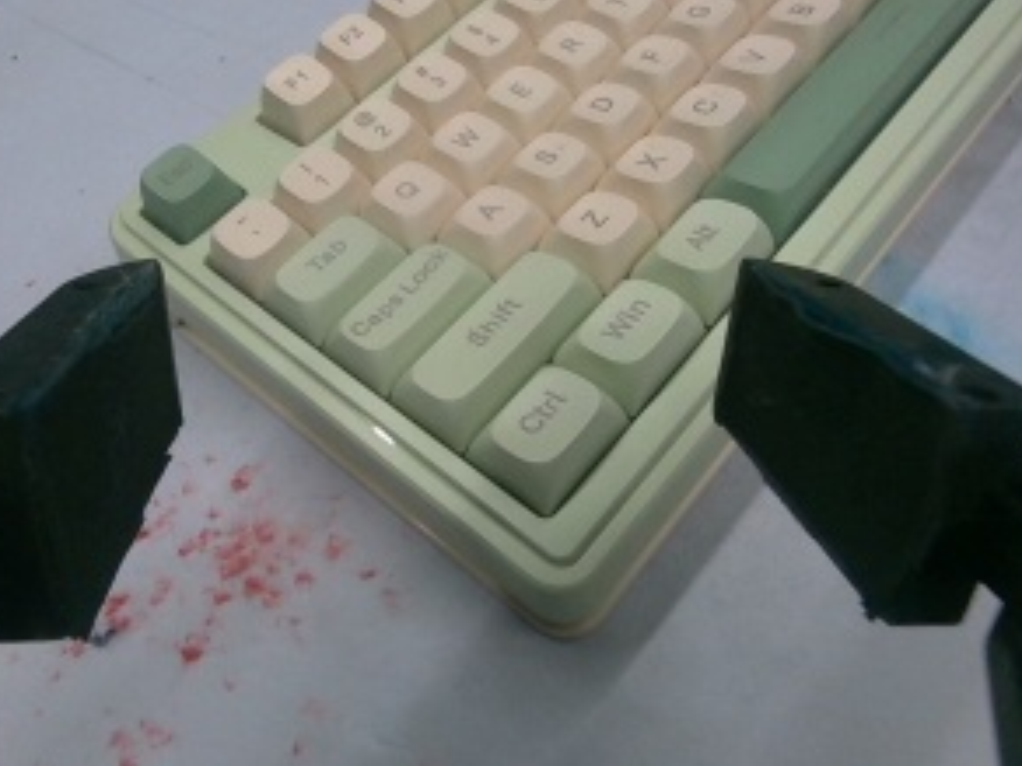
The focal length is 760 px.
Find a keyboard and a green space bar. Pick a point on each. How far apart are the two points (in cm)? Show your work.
Keyboard: at (596, 117), depth ~ 16.1 cm
Green space bar: at (778, 176), depth ~ 14.4 cm
Offset across the image ~ 3.5 cm
Depth offset = 16.1 - 14.4 = 1.7 cm
Straight-line distance = sqrt(offset across the image**2 + depth offset**2) = sqrt(3.5**2 + 1.7**2) = 3.9 cm
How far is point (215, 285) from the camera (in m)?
0.164
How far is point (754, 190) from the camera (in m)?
0.143
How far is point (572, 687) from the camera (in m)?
0.127
